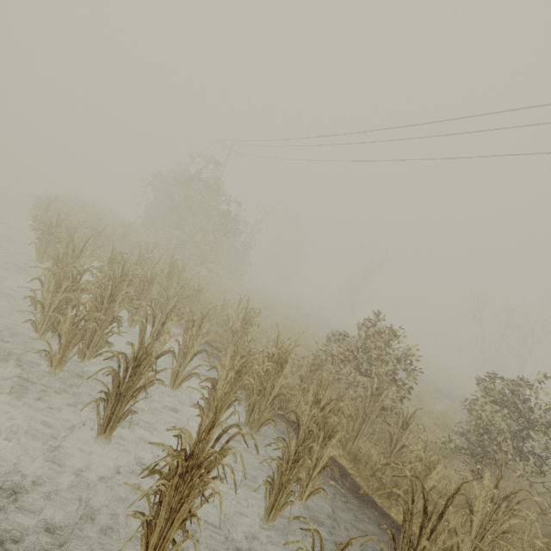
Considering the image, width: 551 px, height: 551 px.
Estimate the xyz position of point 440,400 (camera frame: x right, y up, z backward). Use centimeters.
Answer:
(847, -644, -1416)

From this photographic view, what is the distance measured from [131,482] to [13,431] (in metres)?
1.54

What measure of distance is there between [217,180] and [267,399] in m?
17.8

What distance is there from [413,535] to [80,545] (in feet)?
14.8

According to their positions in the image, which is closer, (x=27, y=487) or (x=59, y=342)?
(x=27, y=487)

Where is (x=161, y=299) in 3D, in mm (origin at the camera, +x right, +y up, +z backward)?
(-3152, -654, -7613)

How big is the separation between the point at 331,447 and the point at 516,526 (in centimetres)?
405

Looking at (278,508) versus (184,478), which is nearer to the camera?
(184,478)

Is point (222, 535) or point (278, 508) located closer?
point (222, 535)

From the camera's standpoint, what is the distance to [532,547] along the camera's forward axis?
4.77 meters

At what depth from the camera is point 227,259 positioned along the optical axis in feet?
82.3

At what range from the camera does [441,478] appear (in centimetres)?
565

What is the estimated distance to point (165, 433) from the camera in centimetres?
430

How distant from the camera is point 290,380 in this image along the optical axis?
183 inches

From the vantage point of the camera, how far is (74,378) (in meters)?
4.65

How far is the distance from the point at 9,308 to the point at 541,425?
12366 mm

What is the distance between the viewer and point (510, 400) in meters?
7.22

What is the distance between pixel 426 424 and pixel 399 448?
14.0 feet

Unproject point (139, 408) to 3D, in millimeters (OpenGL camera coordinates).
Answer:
(-2269, -2225, -4609)

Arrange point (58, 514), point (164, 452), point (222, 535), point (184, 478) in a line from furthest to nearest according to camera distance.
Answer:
point (164, 452)
point (222, 535)
point (58, 514)
point (184, 478)

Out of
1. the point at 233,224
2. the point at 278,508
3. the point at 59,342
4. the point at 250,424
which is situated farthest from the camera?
the point at 233,224
